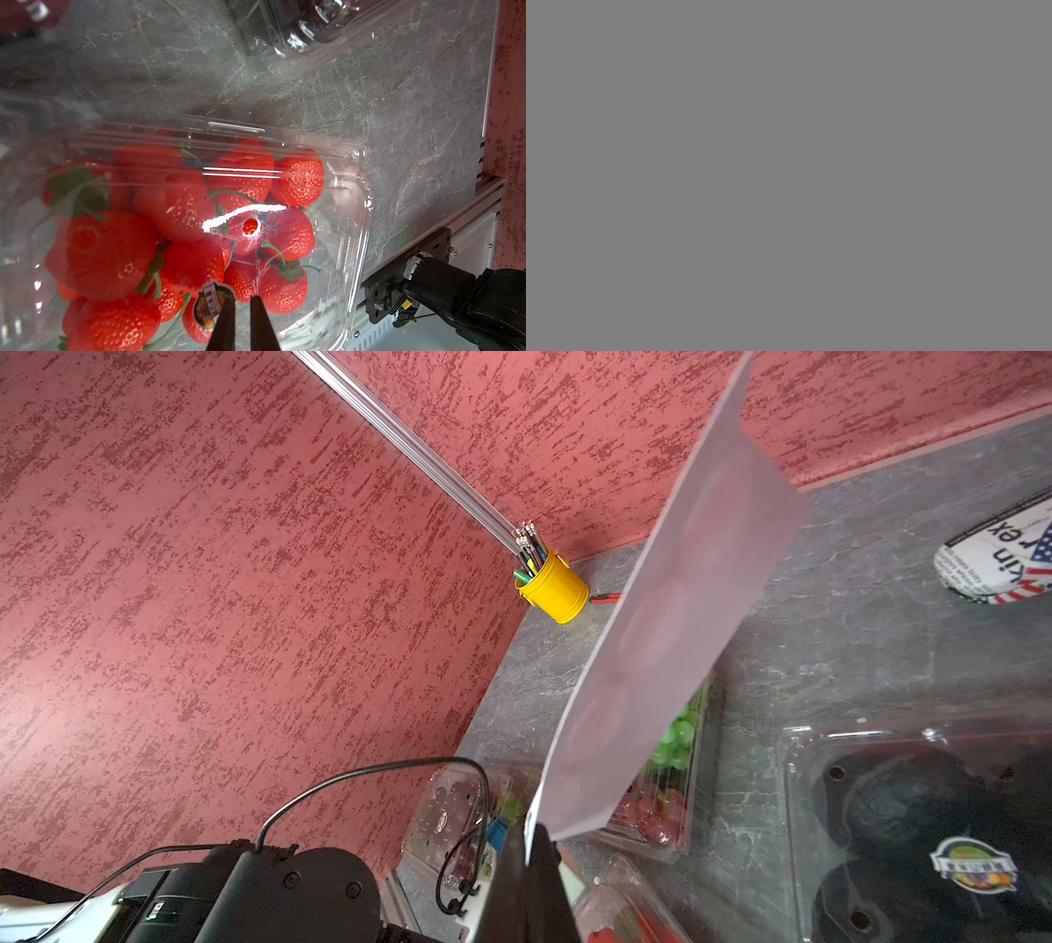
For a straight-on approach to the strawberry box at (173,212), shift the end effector 3.6 cm to the left and 2.8 cm up.
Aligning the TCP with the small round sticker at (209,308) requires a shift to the left.
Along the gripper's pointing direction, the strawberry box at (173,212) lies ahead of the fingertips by 2.8 cm.
